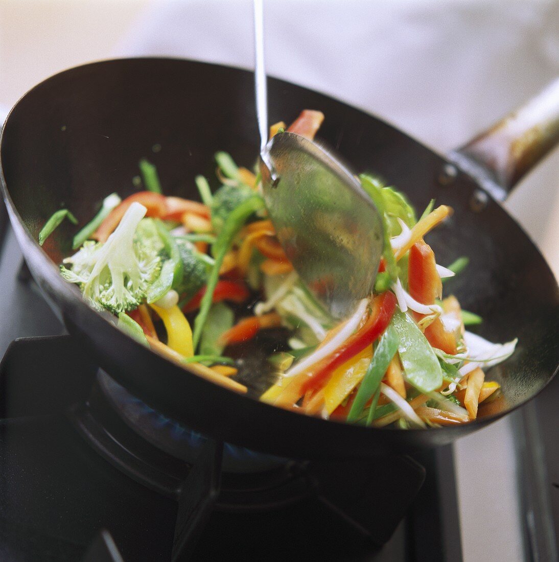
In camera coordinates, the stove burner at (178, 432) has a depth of 442 mm.
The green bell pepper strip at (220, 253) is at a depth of 495 mm.
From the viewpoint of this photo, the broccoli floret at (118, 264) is 440 mm away.
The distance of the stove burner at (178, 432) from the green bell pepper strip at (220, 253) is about 107 mm.
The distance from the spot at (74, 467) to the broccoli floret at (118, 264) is 101 mm.
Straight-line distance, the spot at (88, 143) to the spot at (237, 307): 123 mm.
